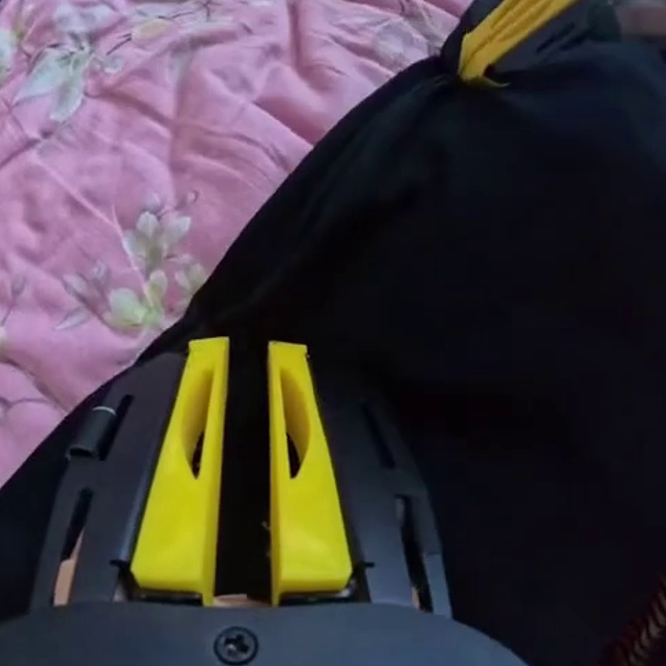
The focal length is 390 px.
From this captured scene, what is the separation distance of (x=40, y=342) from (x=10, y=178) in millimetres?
155

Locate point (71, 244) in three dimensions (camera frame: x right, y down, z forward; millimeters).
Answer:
(-158, -56, 199)

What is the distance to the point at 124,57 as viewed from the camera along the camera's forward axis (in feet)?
0.849

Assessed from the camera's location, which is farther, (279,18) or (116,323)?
(279,18)

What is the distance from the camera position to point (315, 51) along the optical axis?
261 millimetres

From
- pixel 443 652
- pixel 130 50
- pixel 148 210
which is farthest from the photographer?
pixel 130 50

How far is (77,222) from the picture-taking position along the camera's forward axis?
0.670ft

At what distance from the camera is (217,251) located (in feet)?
0.653

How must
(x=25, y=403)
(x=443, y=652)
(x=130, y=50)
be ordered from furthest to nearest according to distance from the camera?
(x=130, y=50) → (x=25, y=403) → (x=443, y=652)

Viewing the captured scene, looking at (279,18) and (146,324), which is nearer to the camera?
(146,324)

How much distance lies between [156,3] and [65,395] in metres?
0.399

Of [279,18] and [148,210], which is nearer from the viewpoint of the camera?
[148,210]

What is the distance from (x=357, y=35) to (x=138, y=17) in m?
0.224

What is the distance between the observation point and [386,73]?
0.822 feet

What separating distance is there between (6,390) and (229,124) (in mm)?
219

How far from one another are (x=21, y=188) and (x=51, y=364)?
0.151 m

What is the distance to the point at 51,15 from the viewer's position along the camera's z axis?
269 mm

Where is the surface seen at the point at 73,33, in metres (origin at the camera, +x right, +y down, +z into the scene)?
(-0.241, -0.310, 0.263)

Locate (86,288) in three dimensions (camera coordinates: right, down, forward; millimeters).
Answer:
(-139, -26, 191)

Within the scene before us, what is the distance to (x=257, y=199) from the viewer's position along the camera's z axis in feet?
0.692

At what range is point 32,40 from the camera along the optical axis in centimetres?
26.4

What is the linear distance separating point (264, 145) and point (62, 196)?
0.463ft

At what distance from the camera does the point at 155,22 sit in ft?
0.908
